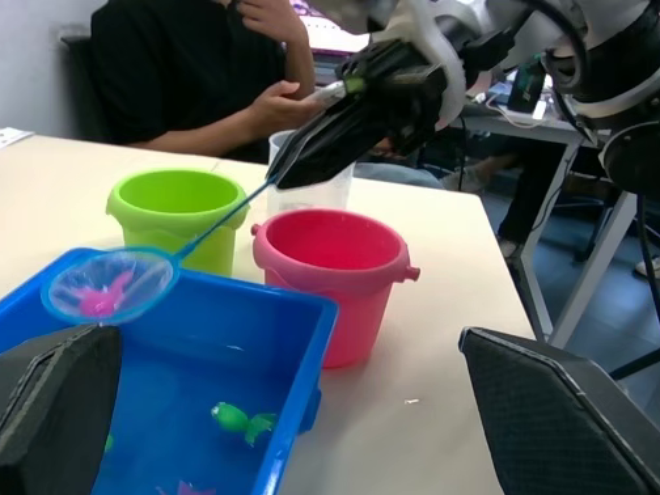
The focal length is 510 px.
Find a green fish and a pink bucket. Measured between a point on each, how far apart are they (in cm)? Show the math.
Green fish: pixel (231, 418), depth ≈ 31.4 cm
Pink bucket: pixel (341, 256), depth ≈ 44.5 cm
Difference in the image plane ≈ 14.2 cm
Depth difference = 44.5 - 31.4 = 13.1 cm
Distance = √(difference in the image plane² + depth difference²) = √(14.2² + 13.1²) = 19.3 cm
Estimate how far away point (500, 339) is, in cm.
8.9
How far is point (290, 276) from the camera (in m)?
0.35
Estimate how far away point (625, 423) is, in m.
0.06
